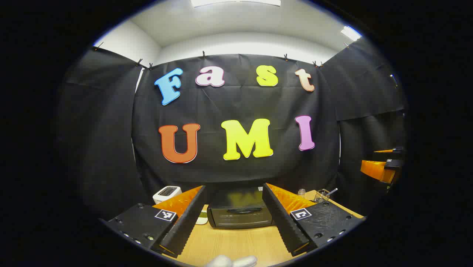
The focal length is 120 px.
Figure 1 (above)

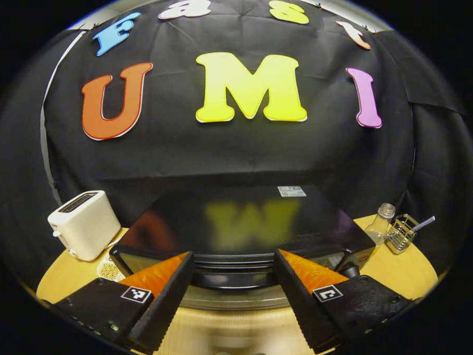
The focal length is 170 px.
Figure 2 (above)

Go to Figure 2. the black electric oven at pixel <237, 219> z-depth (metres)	0.204
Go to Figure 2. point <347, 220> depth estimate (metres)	0.178
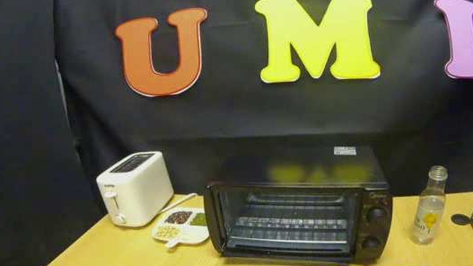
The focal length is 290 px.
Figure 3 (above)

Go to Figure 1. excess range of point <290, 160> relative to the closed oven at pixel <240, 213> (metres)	0.375
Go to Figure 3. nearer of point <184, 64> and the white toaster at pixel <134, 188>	white toaster at pixel <134, 188>
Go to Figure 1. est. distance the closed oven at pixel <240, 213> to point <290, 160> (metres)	0.542
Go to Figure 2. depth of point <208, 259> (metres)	0.136
